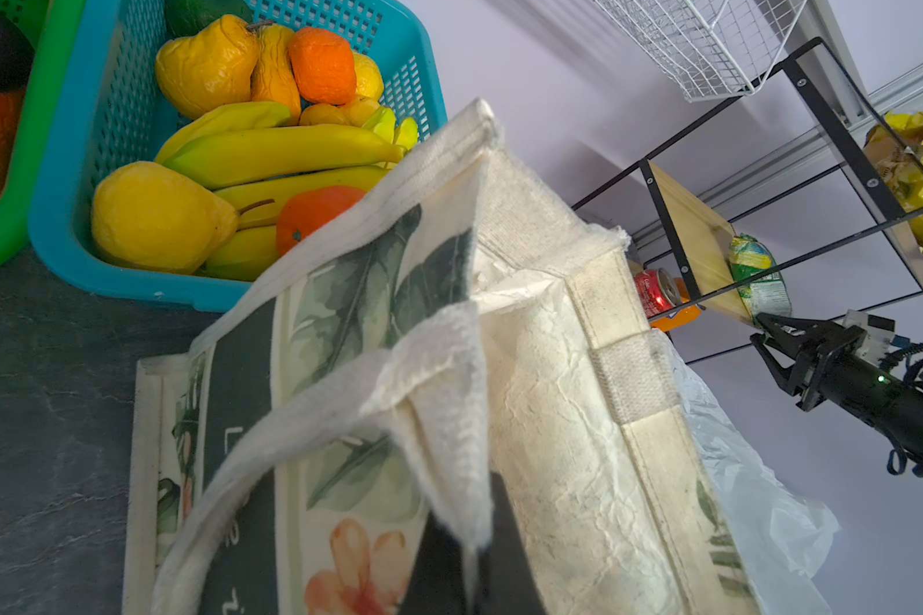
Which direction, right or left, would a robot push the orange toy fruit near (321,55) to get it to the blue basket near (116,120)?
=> left
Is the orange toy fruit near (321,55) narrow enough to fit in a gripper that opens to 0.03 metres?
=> no
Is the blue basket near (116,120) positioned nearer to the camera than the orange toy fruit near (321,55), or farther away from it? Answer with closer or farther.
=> closer
